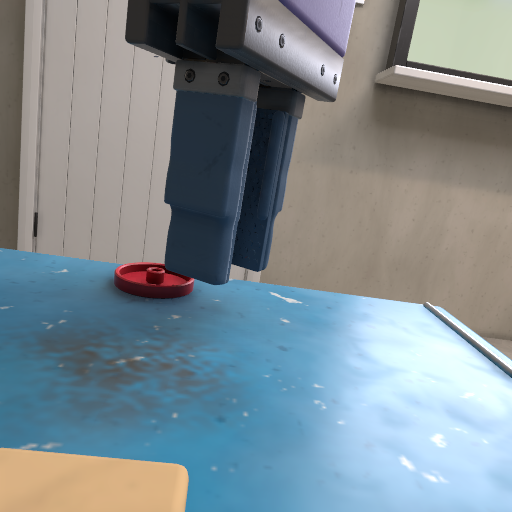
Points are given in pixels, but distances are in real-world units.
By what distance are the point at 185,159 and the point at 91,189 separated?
5.046 ft

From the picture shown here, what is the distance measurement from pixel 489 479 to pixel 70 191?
65.45 inches

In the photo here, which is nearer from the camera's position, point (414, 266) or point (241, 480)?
point (241, 480)

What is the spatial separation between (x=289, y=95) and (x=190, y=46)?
2.39 inches

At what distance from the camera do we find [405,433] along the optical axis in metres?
0.138

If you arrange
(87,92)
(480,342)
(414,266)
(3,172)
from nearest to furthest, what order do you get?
(480,342)
(87,92)
(3,172)
(414,266)

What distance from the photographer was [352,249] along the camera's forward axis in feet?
5.939

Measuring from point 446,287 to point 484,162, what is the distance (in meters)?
0.531

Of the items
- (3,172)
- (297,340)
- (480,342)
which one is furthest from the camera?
(3,172)

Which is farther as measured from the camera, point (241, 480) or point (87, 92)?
point (87, 92)

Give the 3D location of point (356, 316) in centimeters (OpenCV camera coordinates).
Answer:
(5.5, 3.3, 24.1)

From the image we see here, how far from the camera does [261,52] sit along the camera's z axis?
0.473 feet

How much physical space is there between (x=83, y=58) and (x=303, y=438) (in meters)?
1.647

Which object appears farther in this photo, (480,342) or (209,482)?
(480,342)

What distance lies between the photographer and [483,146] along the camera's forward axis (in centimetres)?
174.1

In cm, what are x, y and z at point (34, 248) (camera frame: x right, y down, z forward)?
(-81.8, -2.8, 162.5)

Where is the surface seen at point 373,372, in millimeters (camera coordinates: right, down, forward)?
(47, 47, 177)

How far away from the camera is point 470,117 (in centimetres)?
171.1

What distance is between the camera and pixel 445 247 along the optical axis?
183.2 cm

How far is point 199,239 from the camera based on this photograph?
17.8 cm

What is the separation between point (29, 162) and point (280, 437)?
166.7cm

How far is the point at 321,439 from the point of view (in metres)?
0.129

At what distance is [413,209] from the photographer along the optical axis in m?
1.785
